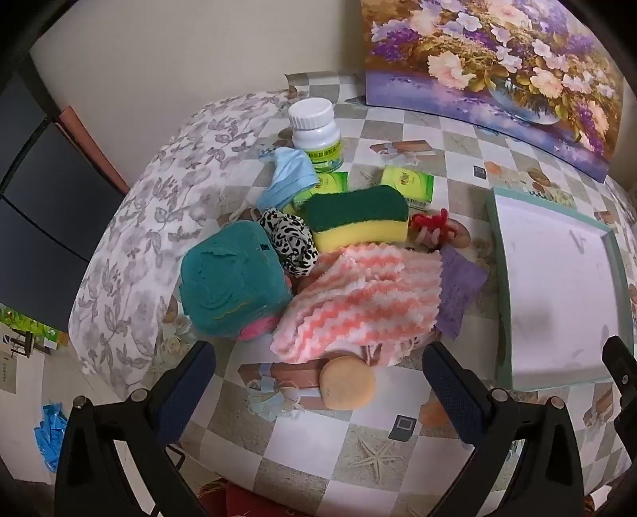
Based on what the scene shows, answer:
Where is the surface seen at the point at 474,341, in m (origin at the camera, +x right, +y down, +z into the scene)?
(0.156, 0.068, 0.199)

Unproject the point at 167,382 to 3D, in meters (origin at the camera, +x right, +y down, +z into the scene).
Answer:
(-0.053, 0.039, 0.068)

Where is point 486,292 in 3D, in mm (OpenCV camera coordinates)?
(180, 21, 215)

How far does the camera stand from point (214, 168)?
0.372m

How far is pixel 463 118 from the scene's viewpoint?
1.059 ft

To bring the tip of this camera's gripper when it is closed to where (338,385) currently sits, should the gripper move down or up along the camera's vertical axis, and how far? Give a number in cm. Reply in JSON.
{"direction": "down", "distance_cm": 6.5}

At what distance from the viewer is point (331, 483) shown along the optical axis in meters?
0.165

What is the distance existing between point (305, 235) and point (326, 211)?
3.6cm

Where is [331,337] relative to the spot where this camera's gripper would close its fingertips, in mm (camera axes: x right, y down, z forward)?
(11, 16, 58)

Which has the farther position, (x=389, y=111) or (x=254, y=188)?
(x=389, y=111)

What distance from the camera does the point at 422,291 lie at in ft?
0.595

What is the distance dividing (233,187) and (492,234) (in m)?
0.361

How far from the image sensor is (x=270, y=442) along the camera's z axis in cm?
19.2

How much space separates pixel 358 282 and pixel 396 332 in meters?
0.047

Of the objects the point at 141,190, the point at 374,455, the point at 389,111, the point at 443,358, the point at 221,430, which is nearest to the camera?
the point at 443,358

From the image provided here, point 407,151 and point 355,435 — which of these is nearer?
point 355,435

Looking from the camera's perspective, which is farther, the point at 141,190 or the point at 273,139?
the point at 141,190

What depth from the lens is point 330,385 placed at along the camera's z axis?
0.656ft

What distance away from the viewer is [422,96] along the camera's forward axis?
325 mm

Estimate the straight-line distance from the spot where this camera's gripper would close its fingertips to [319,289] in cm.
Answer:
6.9

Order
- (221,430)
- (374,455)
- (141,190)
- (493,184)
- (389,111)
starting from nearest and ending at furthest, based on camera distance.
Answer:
(374,455) → (221,430) → (493,184) → (389,111) → (141,190)

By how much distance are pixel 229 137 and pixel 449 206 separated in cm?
41.1

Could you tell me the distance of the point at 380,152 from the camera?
0.318m

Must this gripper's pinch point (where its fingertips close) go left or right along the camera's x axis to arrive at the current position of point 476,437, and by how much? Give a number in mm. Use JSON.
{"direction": "right", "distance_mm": 51}

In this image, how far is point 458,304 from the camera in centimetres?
19.1

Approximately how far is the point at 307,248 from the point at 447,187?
211 millimetres

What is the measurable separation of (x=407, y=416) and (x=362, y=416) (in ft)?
0.137
